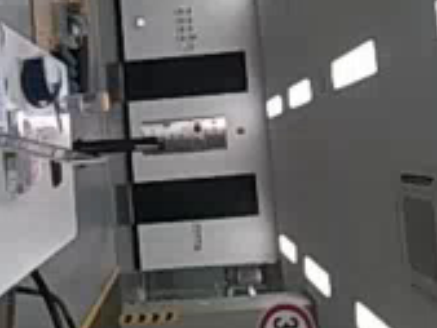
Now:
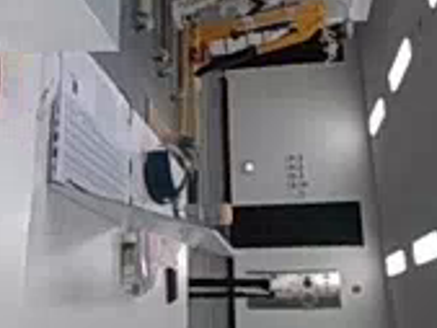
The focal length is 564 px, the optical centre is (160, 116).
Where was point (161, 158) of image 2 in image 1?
[37, 67]
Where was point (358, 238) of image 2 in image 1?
[242, 85]
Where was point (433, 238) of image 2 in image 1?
[304, 85]
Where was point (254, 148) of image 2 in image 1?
[145, 3]
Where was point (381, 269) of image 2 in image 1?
[262, 112]
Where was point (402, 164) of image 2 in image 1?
[281, 16]
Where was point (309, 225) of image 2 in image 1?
[197, 77]
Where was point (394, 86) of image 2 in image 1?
out of view
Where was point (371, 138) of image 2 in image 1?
out of view
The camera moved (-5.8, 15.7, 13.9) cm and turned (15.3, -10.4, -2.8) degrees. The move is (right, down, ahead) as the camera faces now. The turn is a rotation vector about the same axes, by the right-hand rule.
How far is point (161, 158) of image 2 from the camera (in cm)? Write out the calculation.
In image 1: (37, 67)
Lens distortion: small
Corrected for the turn = (37, 67) rotated by (-15.3, 10.4, 2.8) degrees = (140, 215)
Disparity in y = 215 - 158 = 57 px
Pixels from centre = 215 - 116 = 99 px
Depth = (focal length * move down - pixels from centre * move ahead) / disparity = (564 * 15.7 - 99 * 13.9) / 57 = (8854.8 - 1376.1) / 57 = 7478.7 / 57 = 131.2 cm
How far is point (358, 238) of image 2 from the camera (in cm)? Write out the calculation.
In image 1: (242, 85)
Lens distortion: small
Corrected for the turn = (242, 85) rotated by (-15.3, 10.4, 2.8) degrees = (352, 247)
Disparity in y = 247 - 238 = 9 px, too small to triangulate
Depth: about 838.4 cm
